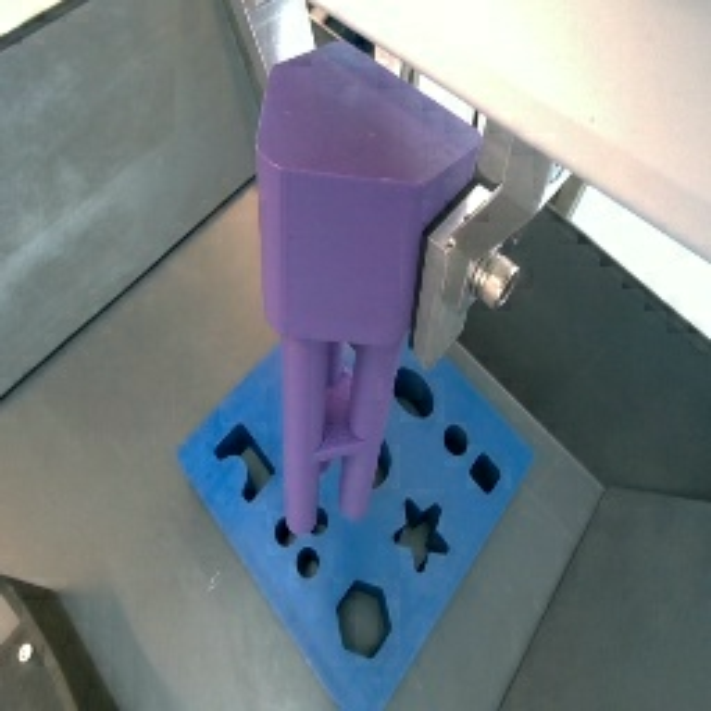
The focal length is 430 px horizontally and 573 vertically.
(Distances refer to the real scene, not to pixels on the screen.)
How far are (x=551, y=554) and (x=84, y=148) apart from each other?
22.43 inches

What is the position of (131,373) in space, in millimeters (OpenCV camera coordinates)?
(-230, 14, 461)

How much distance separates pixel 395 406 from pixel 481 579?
14.2 cm

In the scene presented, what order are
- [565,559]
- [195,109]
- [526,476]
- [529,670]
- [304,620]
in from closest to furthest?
[304,620]
[529,670]
[565,559]
[526,476]
[195,109]

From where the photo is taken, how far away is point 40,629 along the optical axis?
0.322 metres

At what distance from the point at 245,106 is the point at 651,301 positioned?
0.474m

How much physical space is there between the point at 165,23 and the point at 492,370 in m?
0.477

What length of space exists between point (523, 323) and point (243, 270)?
31.4 cm

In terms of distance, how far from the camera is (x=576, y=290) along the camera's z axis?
14.75 inches

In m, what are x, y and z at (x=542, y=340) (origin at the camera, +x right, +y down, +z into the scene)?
(0.189, -0.011, 0.417)

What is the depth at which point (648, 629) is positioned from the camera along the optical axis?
328 mm

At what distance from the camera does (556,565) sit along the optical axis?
15.81 inches

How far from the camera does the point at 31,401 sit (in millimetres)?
446

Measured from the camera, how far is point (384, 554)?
13.91 inches

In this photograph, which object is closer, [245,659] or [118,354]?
[245,659]

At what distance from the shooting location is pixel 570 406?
42.2cm

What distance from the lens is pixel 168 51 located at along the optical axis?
0.500 m

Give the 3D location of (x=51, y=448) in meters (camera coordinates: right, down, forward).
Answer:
(-0.295, 0.070, 0.428)

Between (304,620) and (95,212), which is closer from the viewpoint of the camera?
(304,620)

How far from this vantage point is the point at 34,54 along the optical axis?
1.432 feet

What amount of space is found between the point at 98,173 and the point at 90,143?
2.5 cm

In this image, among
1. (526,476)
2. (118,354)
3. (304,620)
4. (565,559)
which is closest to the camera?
(304,620)
